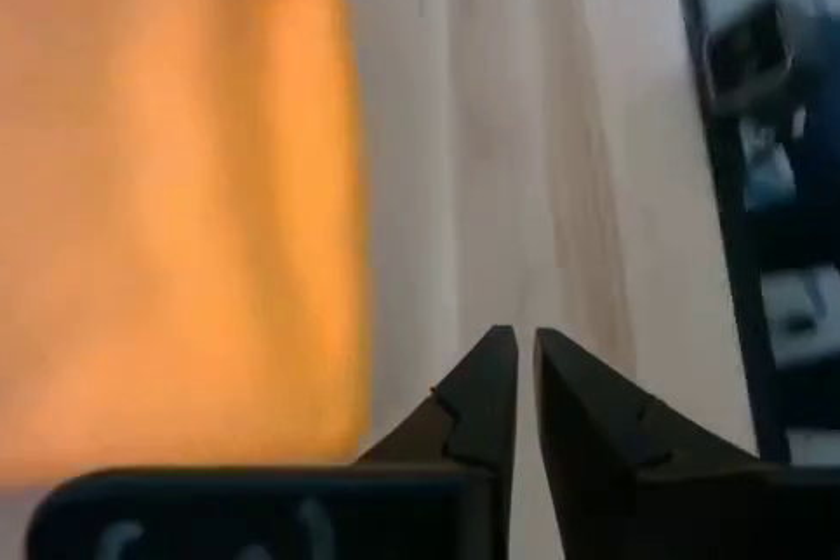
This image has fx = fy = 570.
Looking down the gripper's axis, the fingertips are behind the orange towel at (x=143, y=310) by 4 cm.
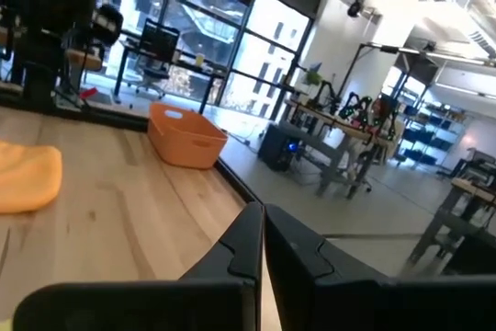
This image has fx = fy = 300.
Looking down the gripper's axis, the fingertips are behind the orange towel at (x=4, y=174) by 26 cm.
